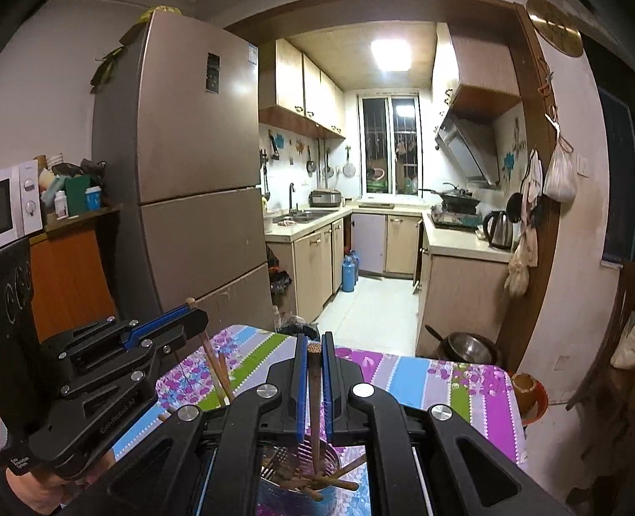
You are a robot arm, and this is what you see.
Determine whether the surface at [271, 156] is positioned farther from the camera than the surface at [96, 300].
yes
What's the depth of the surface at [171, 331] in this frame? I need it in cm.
14.4 cm
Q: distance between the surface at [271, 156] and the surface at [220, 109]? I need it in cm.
150.1 cm
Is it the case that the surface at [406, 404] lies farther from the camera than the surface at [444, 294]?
no
